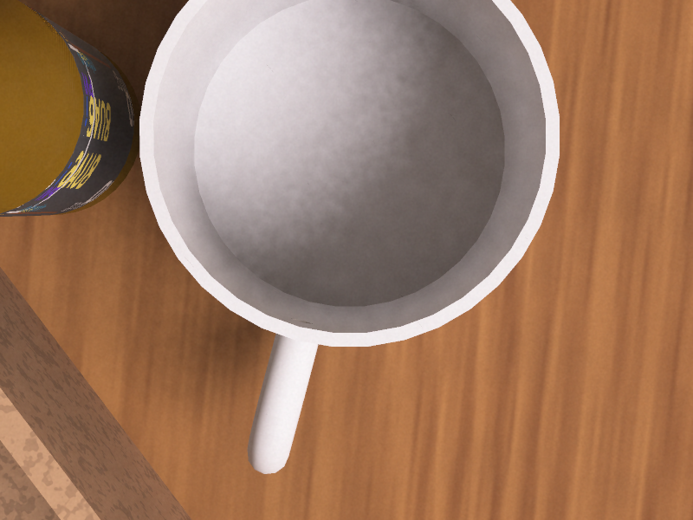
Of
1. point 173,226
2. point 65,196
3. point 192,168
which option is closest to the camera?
point 173,226

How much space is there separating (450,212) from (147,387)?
9.6 centimetres

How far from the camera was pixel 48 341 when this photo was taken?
0.389 metres

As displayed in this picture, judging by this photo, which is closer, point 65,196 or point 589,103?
point 65,196

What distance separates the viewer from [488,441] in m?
0.399

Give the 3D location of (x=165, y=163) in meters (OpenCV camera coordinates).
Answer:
(-0.041, -0.022, 0.327)

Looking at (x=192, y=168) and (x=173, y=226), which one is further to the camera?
(x=192, y=168)

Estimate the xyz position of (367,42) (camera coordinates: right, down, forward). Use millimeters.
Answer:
(6, -59, 391)

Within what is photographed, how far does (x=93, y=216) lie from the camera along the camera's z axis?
1.301 ft

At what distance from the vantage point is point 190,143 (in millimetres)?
381

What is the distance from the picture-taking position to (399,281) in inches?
15.47

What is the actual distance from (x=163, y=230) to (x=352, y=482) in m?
0.119

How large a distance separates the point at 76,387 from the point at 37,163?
0.107m

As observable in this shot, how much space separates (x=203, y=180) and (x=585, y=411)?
12.3 cm

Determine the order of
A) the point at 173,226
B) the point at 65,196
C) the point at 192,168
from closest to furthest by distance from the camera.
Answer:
the point at 173,226
the point at 65,196
the point at 192,168

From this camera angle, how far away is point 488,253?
0.344 metres

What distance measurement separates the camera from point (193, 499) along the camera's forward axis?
0.399m

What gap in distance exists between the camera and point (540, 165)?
0.316 m

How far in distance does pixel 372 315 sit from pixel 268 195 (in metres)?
0.056

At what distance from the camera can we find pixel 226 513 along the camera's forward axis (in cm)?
39.9

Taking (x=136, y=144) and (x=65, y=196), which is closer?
(x=65, y=196)

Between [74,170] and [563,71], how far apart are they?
5.67 inches

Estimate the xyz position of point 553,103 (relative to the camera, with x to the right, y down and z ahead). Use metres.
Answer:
(0.044, -0.034, 0.310)
